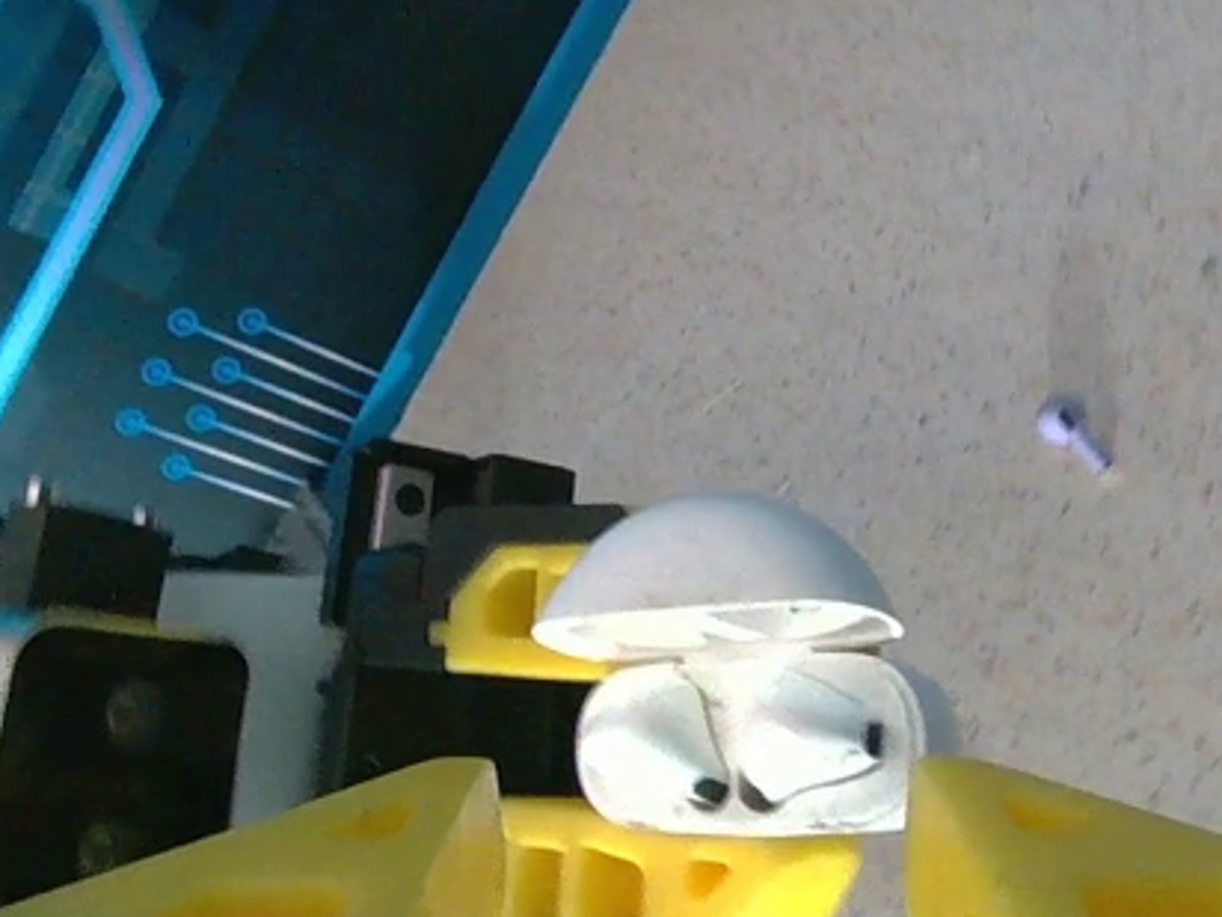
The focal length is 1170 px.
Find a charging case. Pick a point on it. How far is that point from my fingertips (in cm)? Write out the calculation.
Where the fingertips would meet: at (700, 814), depth ≈ 9.3 cm
Charging case: at (748, 713), depth ≈ 13.9 cm
Ahead = object depth - fingertip depth = 13.9 - 9.3 = 4.6 cm
Right of the fingertips ≈ 0.6 cm
Down from the fingertips ≈ 0.5 cm
Straight-line distance = √(ahead² + right² + down²) = √(4.6² + 0.6² + 0.5²) = 4.7 cm
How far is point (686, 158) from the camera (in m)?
0.631
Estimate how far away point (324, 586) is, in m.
0.209
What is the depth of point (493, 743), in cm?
20.2
